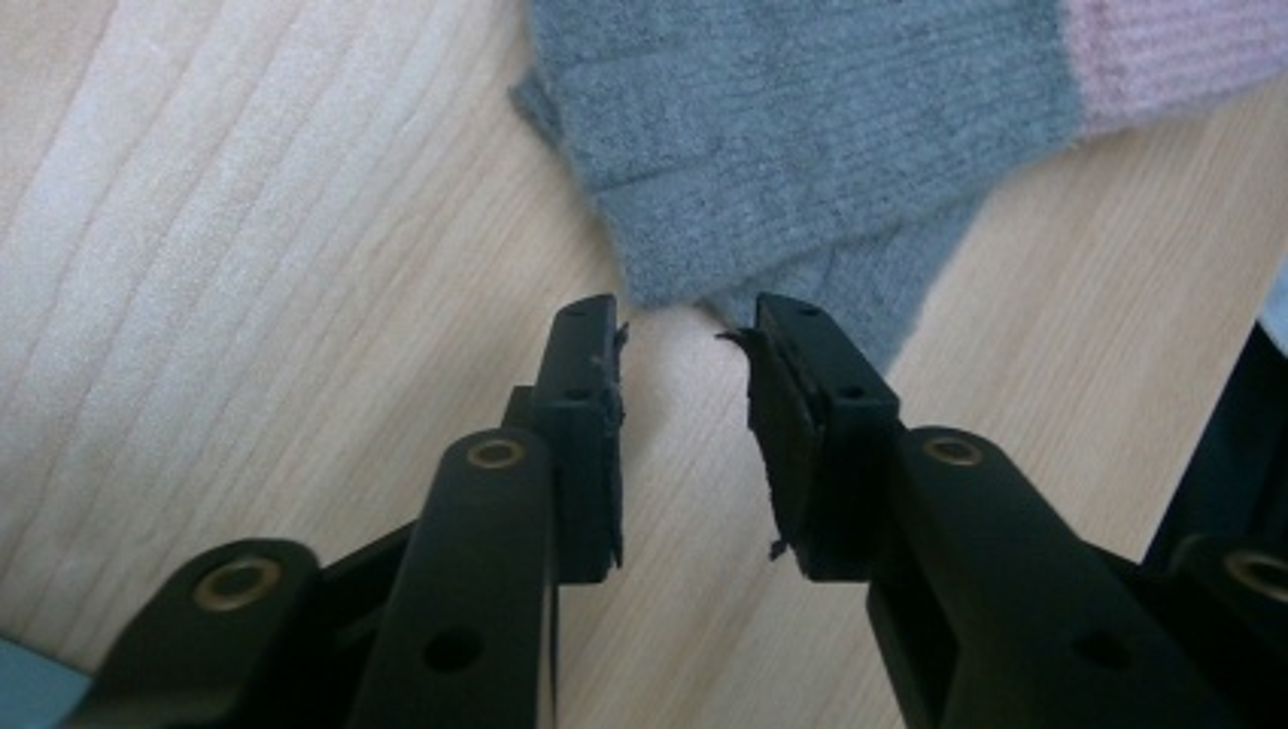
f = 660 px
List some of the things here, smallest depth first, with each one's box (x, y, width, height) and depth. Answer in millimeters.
gray knitted sock: [519, 0, 562, 307]; 130 mm
gray knitted sock: [513, 73, 471, 298]; 142 mm

